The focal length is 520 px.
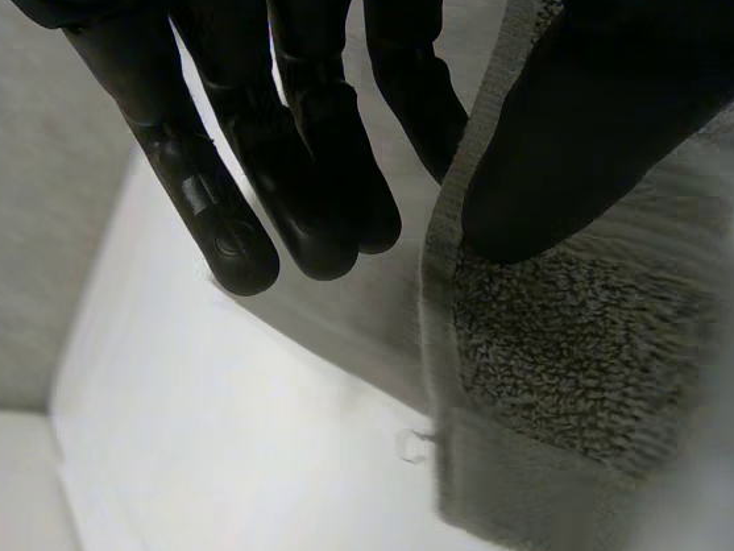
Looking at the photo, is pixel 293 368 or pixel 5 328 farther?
pixel 5 328

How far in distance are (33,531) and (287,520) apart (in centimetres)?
34.9

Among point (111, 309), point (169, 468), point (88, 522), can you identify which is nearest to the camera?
point (169, 468)

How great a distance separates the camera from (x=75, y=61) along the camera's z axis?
0.641 metres

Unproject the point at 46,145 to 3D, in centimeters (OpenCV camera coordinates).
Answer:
(-39.0, -15.8, 64.2)

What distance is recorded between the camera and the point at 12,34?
60.1 cm

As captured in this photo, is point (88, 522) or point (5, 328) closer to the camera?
point (88, 522)

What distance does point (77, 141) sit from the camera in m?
0.660

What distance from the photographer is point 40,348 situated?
0.685m

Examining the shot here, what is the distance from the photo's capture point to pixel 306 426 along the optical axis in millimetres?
266

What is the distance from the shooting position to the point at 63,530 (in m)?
0.475

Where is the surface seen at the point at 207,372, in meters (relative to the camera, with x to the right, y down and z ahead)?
(-0.111, 0.068, 0.362)

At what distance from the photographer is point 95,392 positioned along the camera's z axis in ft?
1.796

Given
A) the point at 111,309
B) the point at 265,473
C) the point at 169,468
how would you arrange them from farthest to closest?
the point at 111,309 > the point at 169,468 > the point at 265,473

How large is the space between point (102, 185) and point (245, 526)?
55.5cm

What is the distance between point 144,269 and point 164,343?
0.421ft

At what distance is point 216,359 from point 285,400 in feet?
0.304

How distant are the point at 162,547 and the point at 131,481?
0.285 feet

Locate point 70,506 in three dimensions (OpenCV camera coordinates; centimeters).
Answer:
(-28.9, 22.6, 50.6)

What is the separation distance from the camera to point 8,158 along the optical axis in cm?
62.3

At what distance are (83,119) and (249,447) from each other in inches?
21.51

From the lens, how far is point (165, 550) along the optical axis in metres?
0.341
